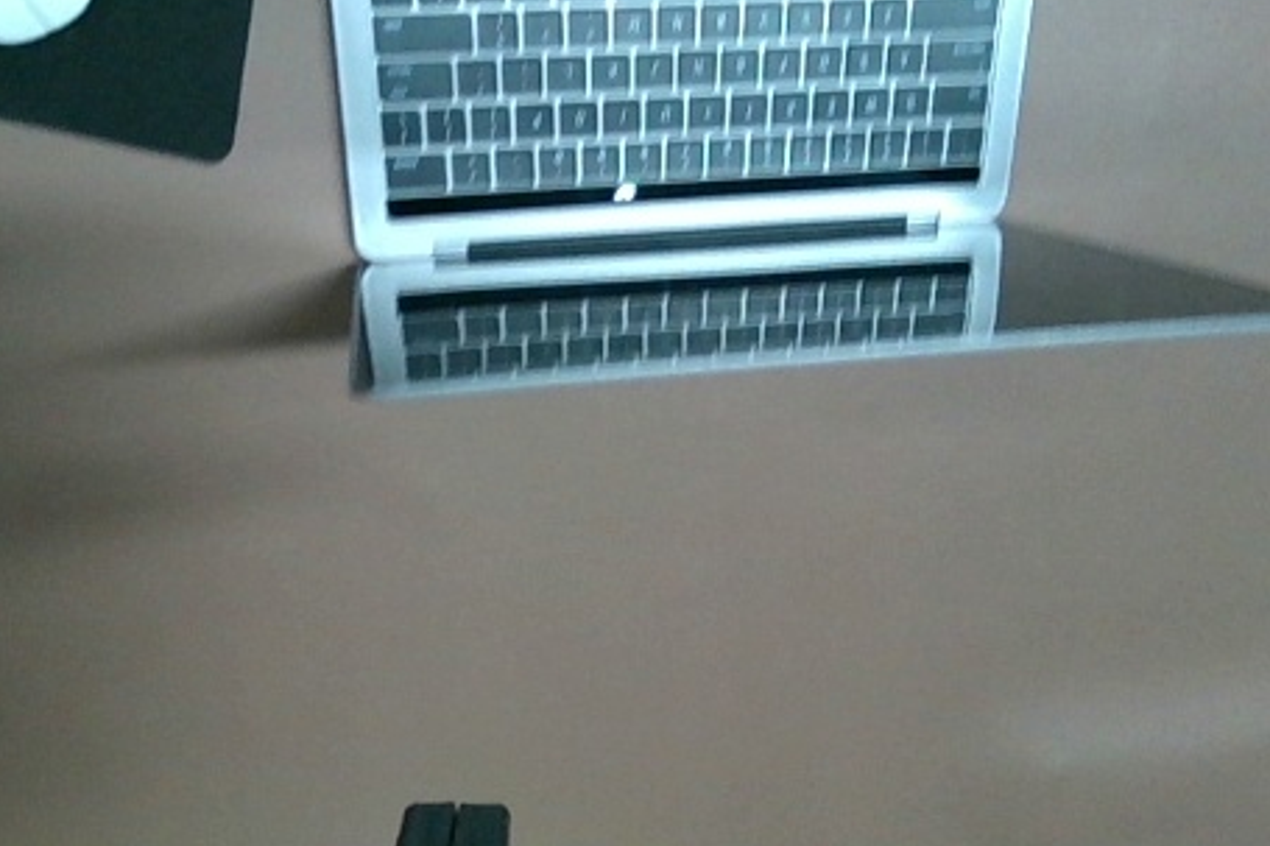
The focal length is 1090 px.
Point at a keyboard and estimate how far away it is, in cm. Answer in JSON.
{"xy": [593, 76], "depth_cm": 45.2}
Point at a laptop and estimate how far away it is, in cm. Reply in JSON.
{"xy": [679, 34], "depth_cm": 45.1}
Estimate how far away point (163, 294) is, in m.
0.468
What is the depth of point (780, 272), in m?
0.469
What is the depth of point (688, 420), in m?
0.529
